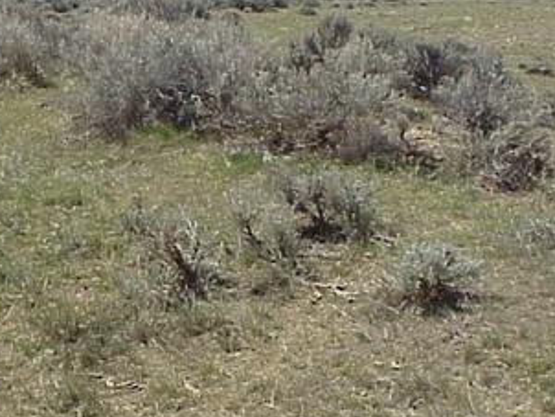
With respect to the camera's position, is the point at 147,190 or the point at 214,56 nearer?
the point at 147,190

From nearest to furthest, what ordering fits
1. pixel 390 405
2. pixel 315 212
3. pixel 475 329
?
1. pixel 390 405
2. pixel 475 329
3. pixel 315 212

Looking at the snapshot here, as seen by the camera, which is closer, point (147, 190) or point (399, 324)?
point (399, 324)

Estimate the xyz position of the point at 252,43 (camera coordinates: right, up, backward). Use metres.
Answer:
(-0.37, 2.46, -16.07)

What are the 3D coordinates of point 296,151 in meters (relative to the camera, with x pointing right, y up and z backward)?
(0.22, 0.65, -12.32)

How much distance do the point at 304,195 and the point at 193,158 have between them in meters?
2.89

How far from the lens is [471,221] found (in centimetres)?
985

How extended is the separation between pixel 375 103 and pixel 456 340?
5.93 meters

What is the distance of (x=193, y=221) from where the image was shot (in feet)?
29.6

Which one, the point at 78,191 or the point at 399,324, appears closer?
the point at 399,324

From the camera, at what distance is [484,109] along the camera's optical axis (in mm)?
12966

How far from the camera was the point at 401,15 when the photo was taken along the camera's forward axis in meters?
34.1

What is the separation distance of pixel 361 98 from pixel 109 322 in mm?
5907

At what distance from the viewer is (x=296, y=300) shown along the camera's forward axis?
309 inches

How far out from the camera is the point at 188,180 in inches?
442

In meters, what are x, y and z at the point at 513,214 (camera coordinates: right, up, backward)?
(2.15, -0.05, -10.05)

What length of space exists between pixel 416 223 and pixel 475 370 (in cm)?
334

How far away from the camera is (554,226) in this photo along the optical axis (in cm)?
916

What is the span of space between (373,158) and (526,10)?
1090 inches

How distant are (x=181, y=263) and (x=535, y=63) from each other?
1520cm

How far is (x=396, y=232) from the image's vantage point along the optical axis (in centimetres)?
937

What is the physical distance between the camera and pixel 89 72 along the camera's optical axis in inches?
568

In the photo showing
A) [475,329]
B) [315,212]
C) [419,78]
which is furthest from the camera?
[419,78]
